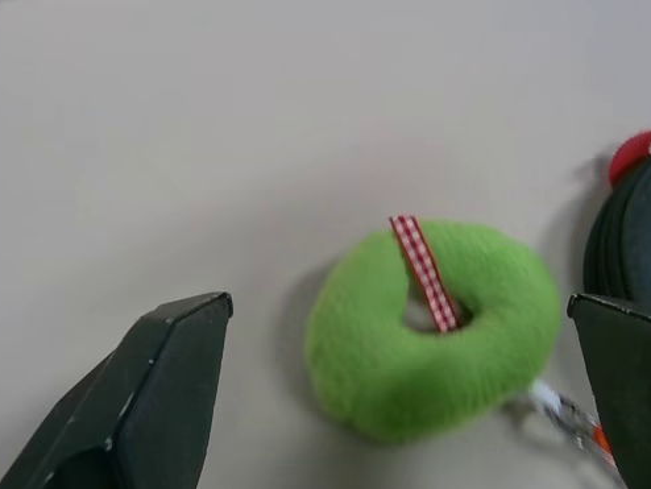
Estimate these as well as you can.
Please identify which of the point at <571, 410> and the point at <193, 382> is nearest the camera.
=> the point at <193, 382>
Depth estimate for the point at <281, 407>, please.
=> 5.2 in
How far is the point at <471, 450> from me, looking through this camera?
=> 5.1 in
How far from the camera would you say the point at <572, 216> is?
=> 6.5 in
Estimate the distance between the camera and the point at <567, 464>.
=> 5.0 in
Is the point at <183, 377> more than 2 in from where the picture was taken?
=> yes
